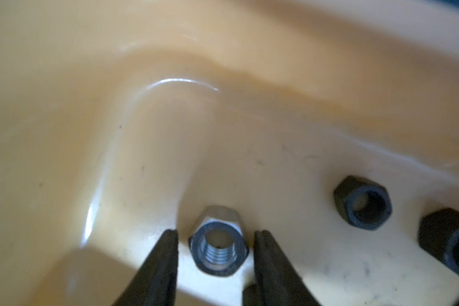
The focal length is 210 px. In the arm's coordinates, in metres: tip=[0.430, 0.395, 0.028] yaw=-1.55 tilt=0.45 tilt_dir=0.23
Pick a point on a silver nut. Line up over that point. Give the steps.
Silver nut: pixel (218, 248)
Spot straight below the gripper: (210, 242)
Offset right in the picture ≈ 0.004 m
Offset up in the picture ≈ -0.004 m
Picture right, in the arm's axes = (cos(yaw), sin(yaw)) = (cos(-1.55), sin(-1.55)) = (0.021, -1.000)
Picture up, in the arm's axes = (-sin(yaw), cos(yaw)) = (1.000, 0.021)
Move = offset right × picture right + offset up × picture up = 0.004 × (0.021, -1.000) + (-0.004) × (1.000, 0.021) = (-0.004, -0.004) m
New position = tip + move = (0.430, 0.395) + (-0.004, -0.004) = (0.426, 0.391) m
Distance to move = √((-0.004)² + (-0.004)²) = 0.006 m
Lined up already (within 0.02 m)? 0.006 < 0.02, so yes
